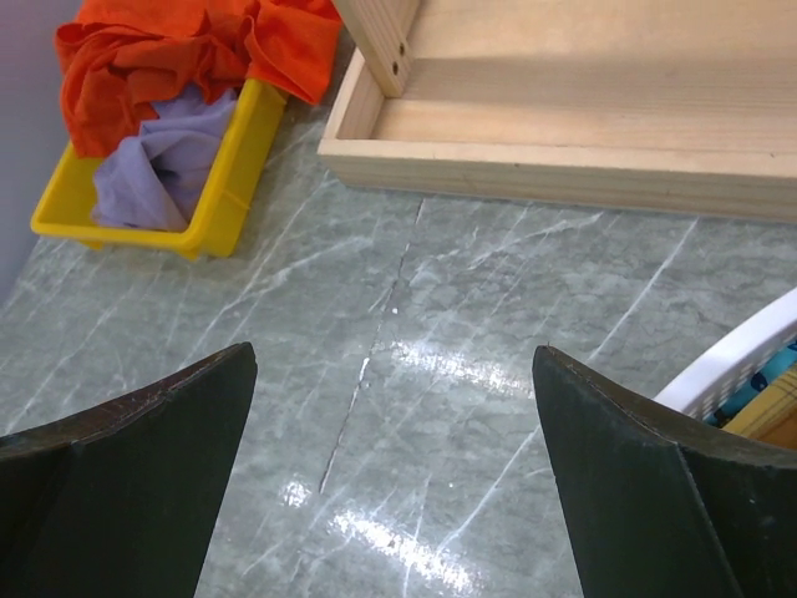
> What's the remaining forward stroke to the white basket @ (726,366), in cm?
3.6
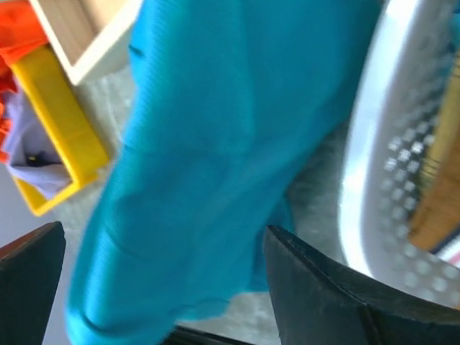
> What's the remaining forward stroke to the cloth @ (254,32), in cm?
6.0
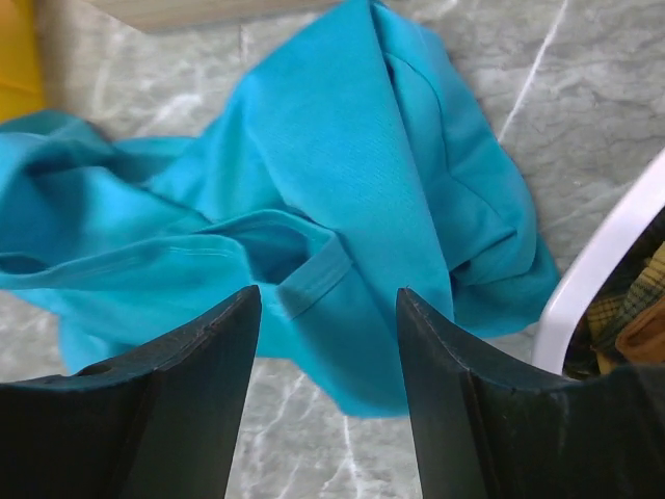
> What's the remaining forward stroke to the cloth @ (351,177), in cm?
6.3
